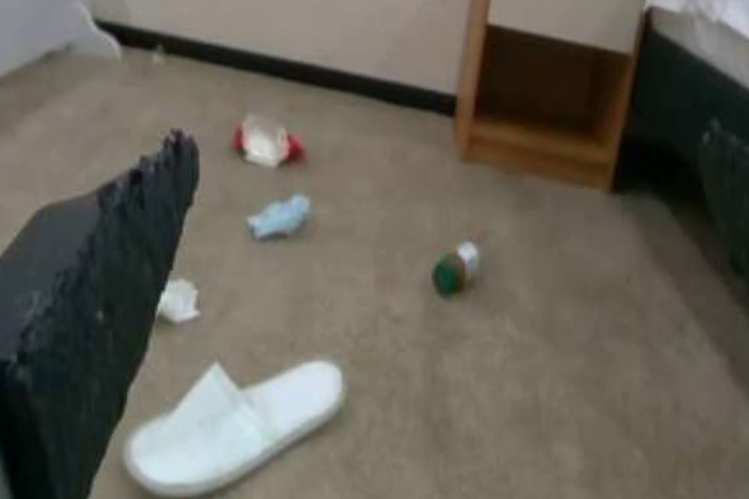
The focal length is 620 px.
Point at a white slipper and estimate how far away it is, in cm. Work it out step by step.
Location: (225, 429)
Edge pixels: (136, 480), (320, 360)
Size in pixels = √((320 − 136)² + (480 − 360)²) = 220 px
Physical size ≈ 24.8 cm
Distance from the camera = focal length × physical size ÷ size in pixels = 620 × 24.8 ÷ 220 = 69.9 cm
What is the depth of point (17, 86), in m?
1.47
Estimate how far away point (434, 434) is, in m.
0.80
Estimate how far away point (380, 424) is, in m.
0.80
